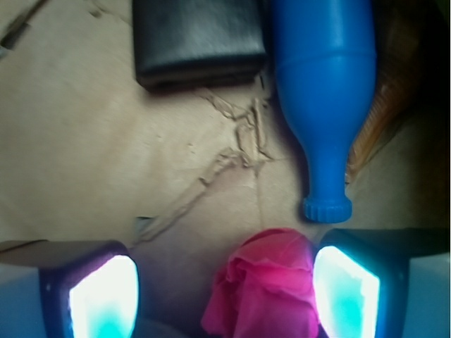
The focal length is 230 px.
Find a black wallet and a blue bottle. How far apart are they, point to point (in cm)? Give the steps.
Black wallet: at (192, 42), depth ≈ 10.0 cm
Blue bottle: at (325, 49), depth ≈ 8.9 cm
Offset in the image plane ≈ 5.5 cm
Depth offset = 10.0 - 8.9 = 1.1 cm
Distance = √(offset in the image plane² + depth offset²) = √(5.5² + 1.1²) = 5.6 cm
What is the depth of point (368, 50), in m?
0.090
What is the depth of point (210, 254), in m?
0.121
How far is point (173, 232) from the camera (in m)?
0.120
